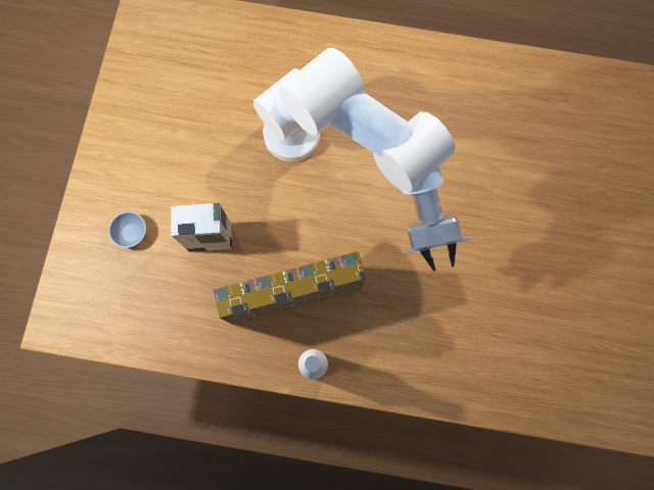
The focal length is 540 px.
The bottle @ (313, 363) — depth?
Answer: 1.01 metres
The point at (291, 155) — depth?
Answer: 1.31 metres
The point at (279, 256) — depth?
Answer: 1.29 metres
The box @ (201, 227) — depth?
Answer: 1.14 metres
The bowl @ (127, 230) — depth?
Answer: 1.30 metres
The point at (41, 198) — depth?
Answer: 2.20 metres
